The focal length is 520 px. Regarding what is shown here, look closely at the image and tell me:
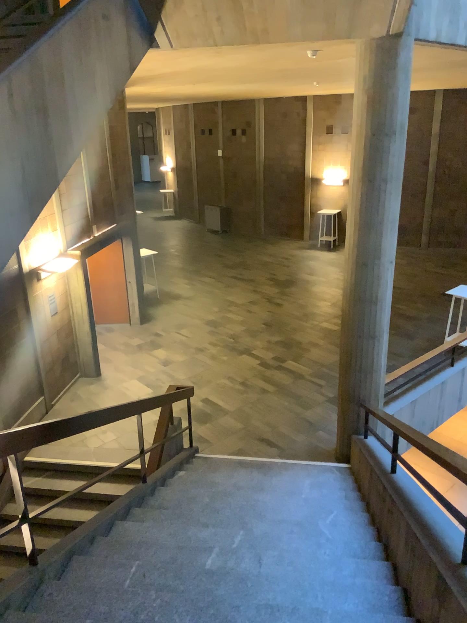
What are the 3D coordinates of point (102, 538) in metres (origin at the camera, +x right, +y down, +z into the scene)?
(-0.86, 1.54, 3.41)

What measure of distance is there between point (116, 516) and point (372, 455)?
2073 millimetres

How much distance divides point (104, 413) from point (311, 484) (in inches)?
96.7

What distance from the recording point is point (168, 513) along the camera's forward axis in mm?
3975

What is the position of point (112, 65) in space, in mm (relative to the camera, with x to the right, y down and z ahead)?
(-993, -1967, 4246)

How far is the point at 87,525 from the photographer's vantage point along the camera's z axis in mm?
3412

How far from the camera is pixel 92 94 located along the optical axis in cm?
385

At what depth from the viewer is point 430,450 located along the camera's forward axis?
274cm

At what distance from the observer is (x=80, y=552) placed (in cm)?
319

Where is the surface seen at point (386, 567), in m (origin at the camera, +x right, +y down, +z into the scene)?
(0.94, 1.60, 3.14)

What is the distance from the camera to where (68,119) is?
3381 mm

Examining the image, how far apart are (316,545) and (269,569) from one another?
0.51 metres

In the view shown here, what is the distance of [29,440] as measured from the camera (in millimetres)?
2596

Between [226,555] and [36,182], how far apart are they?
253 cm

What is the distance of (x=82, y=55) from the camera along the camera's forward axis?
3602mm

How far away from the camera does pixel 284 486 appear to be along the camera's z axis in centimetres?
483

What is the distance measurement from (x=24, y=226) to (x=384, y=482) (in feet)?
9.69
